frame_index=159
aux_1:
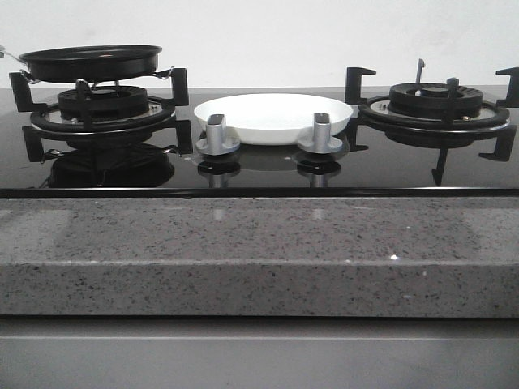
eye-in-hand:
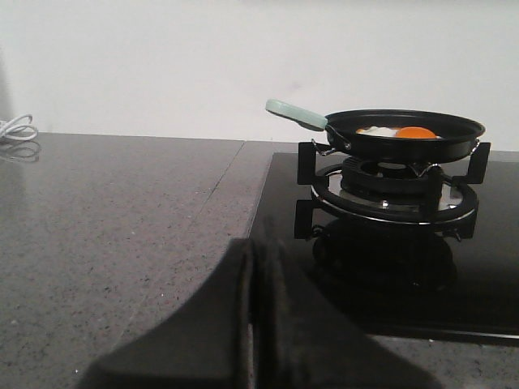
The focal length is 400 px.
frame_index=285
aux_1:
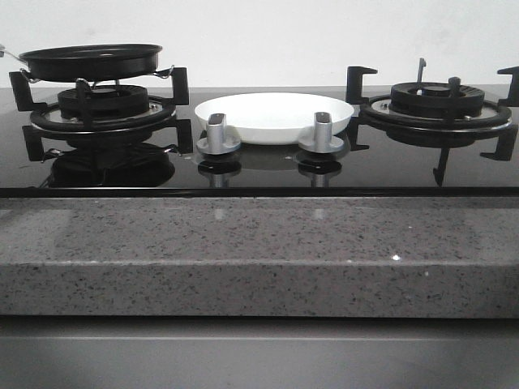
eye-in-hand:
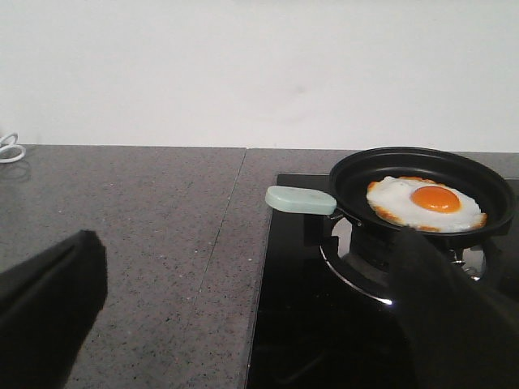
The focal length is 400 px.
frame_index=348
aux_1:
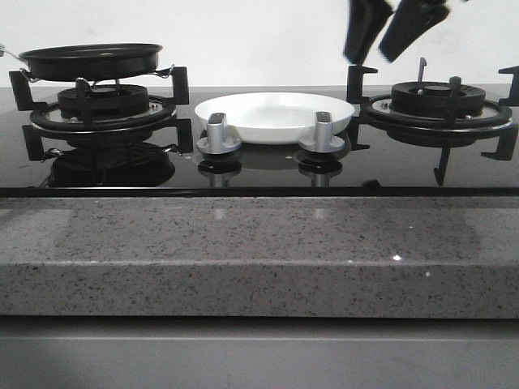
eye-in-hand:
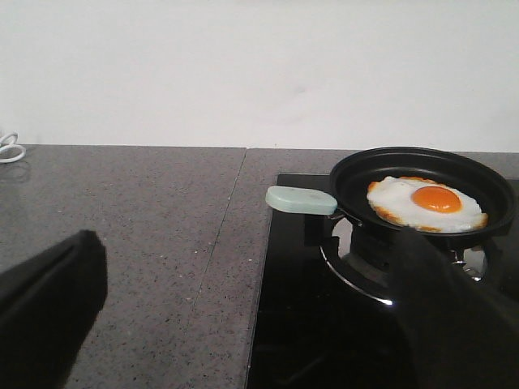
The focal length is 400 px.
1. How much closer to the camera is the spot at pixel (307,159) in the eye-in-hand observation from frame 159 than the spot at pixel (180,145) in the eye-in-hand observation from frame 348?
0.265 m
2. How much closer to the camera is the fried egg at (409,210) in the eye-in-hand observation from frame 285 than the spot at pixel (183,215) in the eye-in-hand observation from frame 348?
0.143 m
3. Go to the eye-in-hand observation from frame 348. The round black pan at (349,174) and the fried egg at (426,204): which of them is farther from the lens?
the round black pan
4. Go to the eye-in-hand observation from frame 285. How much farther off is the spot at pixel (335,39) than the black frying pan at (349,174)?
0.157 m
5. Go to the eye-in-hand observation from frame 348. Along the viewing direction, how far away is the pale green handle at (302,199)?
0.321 m
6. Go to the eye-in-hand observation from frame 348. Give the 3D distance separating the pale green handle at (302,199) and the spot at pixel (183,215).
0.240 m
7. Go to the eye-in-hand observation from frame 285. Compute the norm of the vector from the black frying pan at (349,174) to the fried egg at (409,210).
0.084 m
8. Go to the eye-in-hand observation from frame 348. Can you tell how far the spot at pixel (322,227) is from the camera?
0.411 m
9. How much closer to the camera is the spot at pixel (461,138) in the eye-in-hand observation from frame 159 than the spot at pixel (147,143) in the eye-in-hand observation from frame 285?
0.357 m
